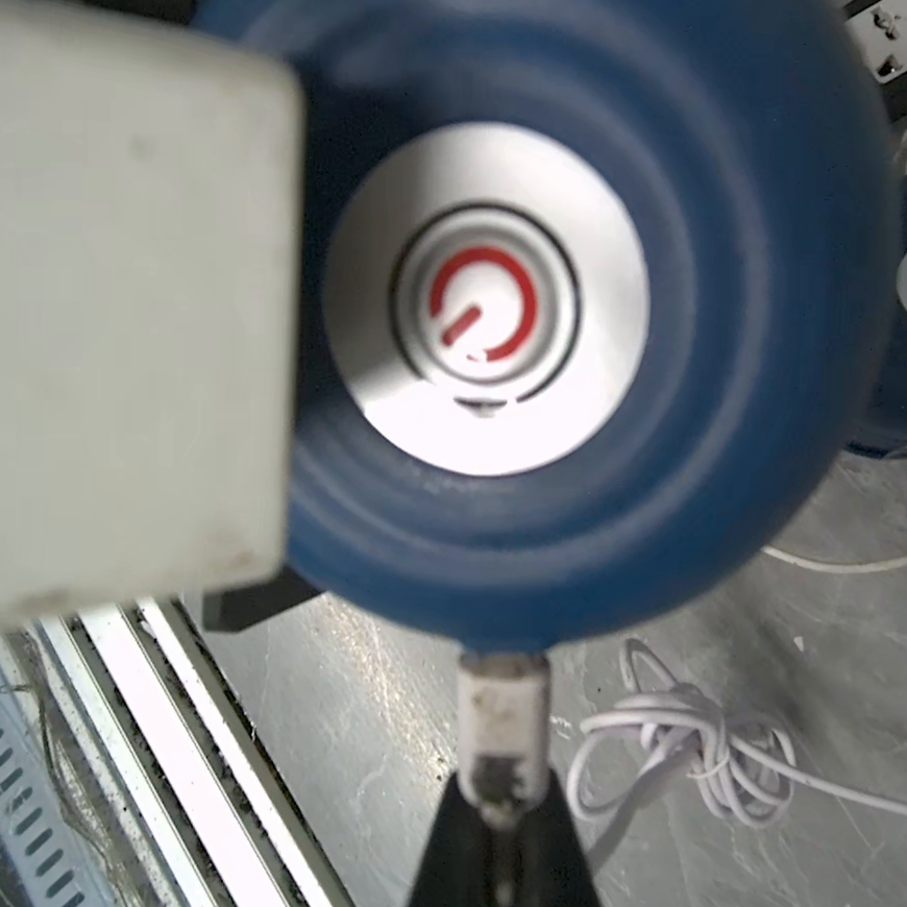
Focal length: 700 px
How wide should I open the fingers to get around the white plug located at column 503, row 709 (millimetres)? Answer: 11 mm
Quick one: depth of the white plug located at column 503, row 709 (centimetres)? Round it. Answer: 8 cm
